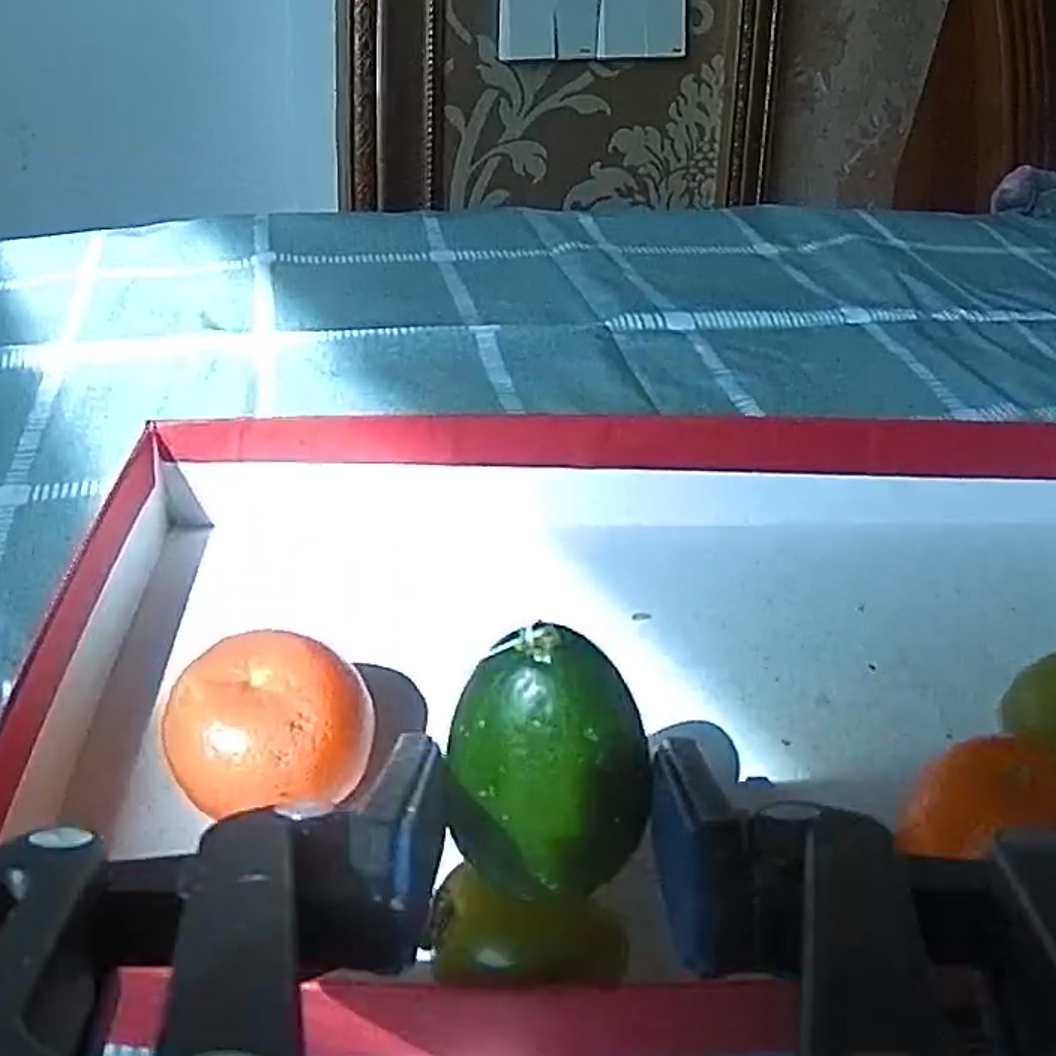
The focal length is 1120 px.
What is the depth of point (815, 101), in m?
1.063
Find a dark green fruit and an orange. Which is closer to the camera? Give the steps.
Dark green fruit: at (546, 747), depth ≈ 13.9 cm
Orange: at (270, 720), depth ≈ 21.3 cm
Comparison: 13.9 < 21.3
Closer to the camera: dark green fruit
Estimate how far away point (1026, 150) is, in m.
1.033
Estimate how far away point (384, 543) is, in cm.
32.2
